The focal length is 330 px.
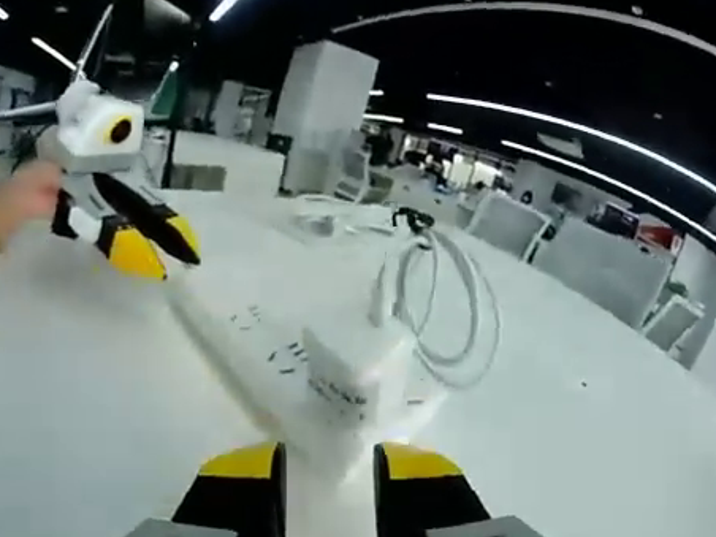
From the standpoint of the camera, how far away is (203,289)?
0.758 ft

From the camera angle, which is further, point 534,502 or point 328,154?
point 328,154

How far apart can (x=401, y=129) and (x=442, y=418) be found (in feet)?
17.431

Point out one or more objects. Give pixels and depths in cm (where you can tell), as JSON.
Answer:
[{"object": "strip", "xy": [287, 358], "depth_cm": 18.3}, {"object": "worktop", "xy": [34, 414]}, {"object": "charger", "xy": [347, 371]}]

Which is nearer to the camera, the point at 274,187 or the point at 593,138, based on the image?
the point at 274,187

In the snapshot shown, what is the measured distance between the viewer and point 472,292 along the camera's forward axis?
0.434 meters

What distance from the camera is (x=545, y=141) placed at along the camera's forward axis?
4087 mm

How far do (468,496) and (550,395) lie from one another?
0.265 m

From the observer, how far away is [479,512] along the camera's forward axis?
0.209ft

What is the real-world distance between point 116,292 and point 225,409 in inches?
6.30

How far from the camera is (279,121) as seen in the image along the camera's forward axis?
4608 mm

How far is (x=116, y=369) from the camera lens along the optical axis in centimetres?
15.9

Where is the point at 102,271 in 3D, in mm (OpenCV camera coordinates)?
(-243, -3, 254)

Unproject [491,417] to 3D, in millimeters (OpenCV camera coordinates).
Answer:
(104, 110, 222)

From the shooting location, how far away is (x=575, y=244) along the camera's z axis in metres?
0.980

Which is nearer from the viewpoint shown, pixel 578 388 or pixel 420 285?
pixel 578 388

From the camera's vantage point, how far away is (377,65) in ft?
14.969

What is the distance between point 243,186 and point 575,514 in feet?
7.357
